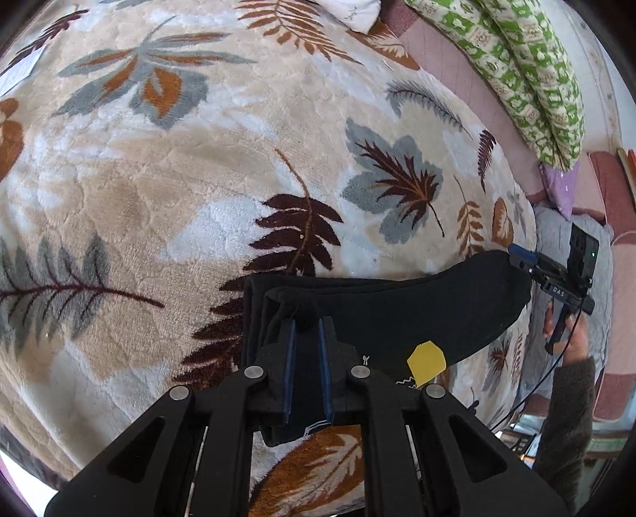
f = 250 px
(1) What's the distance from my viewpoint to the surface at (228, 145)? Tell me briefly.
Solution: 0.137 m from the camera.
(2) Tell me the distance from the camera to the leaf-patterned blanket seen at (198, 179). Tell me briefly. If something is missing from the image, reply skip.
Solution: Roughly 0.127 m from the viewpoint.
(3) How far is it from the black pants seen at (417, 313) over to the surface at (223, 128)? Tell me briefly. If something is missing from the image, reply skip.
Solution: The distance is about 0.208 m.
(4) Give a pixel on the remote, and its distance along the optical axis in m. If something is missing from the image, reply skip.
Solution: skip
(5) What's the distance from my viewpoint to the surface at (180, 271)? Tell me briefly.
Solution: The camera is 0.122 m from the surface at (180, 271).
